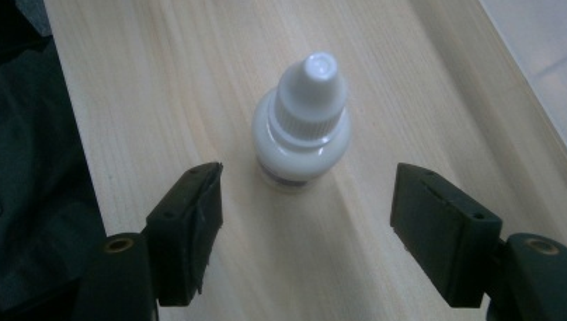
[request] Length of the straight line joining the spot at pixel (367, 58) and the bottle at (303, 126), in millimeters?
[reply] 91 millimeters.
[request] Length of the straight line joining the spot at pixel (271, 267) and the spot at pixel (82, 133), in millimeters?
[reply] 107 millimeters.
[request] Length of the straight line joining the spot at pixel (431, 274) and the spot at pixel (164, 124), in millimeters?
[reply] 123 millimeters.
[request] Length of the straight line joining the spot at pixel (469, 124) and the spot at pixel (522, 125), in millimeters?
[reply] 26 millimeters.
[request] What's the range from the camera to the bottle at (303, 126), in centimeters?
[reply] 8.1 centimeters.
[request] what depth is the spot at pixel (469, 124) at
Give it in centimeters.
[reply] 14.8 centimeters.
